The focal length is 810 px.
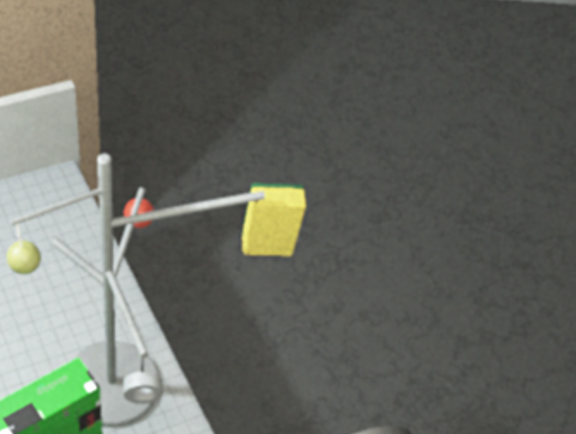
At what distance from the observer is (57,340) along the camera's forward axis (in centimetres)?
132.0

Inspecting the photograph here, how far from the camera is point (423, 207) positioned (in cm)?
259.9

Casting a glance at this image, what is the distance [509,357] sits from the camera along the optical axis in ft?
7.460

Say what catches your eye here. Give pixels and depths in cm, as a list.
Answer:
- sponge (274,219): 101.2 cm

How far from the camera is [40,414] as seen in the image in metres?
0.912

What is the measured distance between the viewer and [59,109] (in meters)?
1.490
